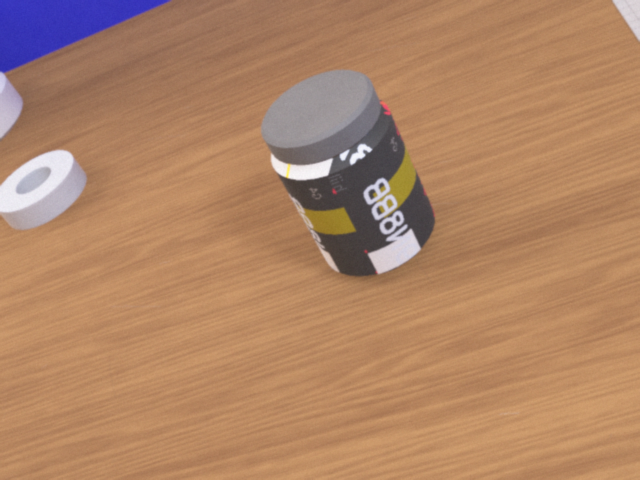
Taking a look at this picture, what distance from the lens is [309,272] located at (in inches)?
19.83

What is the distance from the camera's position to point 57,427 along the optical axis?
49.5 centimetres

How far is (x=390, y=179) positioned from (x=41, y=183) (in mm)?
371

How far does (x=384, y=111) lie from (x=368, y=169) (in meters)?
0.033

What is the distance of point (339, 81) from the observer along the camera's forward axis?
44.7 centimetres

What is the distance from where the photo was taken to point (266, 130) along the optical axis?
0.441 metres

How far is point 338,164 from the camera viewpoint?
1.401 feet

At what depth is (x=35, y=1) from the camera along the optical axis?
899mm

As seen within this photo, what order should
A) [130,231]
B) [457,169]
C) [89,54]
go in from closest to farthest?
1. [457,169]
2. [130,231]
3. [89,54]

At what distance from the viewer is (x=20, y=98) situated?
857 millimetres

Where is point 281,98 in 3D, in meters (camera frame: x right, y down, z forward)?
(-0.020, -0.073, 0.459)

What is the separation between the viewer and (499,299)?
0.431 m

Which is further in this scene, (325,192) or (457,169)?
(457,169)

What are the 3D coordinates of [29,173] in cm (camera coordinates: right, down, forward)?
(-22.9, -5.2, 70.1)

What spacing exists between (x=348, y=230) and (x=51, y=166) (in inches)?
13.12

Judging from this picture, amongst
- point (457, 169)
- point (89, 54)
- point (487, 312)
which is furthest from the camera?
point (89, 54)

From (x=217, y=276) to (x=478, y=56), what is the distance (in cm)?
22.9

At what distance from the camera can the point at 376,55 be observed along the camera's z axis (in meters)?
0.652

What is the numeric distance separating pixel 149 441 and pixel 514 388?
190 mm

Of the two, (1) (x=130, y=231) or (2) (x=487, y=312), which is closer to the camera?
(2) (x=487, y=312)

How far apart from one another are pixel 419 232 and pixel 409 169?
0.114 feet

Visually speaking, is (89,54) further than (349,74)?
Yes

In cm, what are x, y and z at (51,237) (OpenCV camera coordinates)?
(-19.7, -0.2, 65.2)
